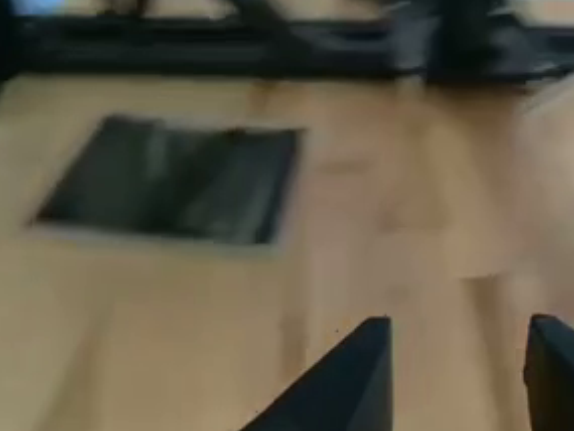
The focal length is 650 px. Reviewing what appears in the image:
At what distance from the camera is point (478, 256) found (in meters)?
0.38

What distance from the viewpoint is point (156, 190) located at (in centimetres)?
44.3

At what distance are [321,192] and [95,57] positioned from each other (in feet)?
0.77

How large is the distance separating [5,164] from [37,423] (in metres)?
0.21

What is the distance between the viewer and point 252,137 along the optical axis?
1.590 ft

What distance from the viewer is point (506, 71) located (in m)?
0.52

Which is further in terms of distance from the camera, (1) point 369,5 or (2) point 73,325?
(1) point 369,5

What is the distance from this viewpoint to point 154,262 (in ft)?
1.29

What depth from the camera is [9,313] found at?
1.209 ft

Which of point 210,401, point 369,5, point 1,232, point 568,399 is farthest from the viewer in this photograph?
point 369,5

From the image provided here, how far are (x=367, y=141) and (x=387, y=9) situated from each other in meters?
0.19

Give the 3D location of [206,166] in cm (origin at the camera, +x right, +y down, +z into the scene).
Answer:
(-5.2, -3.3, 46.1)

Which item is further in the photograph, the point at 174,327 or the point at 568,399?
the point at 174,327

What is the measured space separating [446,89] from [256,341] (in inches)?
11.45

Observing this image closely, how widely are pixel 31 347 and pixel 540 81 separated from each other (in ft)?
1.38

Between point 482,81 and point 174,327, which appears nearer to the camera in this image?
point 174,327

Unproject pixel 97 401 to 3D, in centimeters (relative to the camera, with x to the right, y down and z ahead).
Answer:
(-8.7, 8.8, 32.4)

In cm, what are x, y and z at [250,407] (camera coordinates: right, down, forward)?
(-1.6, 9.2, 31.6)

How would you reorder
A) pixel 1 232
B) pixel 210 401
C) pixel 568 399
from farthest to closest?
pixel 1 232 → pixel 210 401 → pixel 568 399

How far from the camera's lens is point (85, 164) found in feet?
1.53

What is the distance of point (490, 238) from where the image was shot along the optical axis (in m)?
0.40

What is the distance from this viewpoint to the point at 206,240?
405mm

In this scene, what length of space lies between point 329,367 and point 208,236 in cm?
32.8
